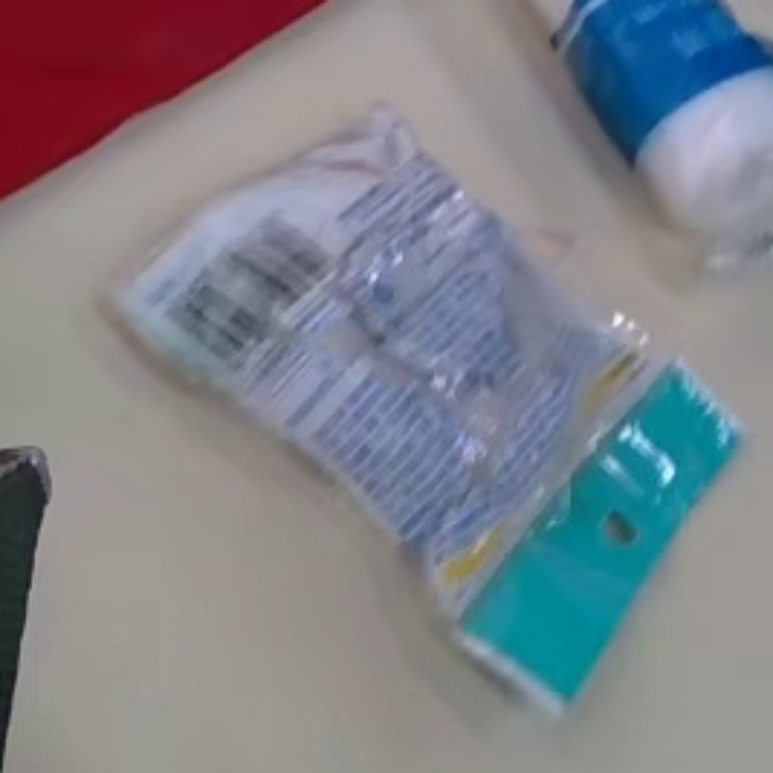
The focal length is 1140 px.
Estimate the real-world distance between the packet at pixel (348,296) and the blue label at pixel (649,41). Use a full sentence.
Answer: distance from the packet at pixel (348,296) to the blue label at pixel (649,41) is roughly 3.6 inches
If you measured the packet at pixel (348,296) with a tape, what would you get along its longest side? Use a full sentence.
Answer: In real life, the packet at pixel (348,296) is about 3.7 inches long.
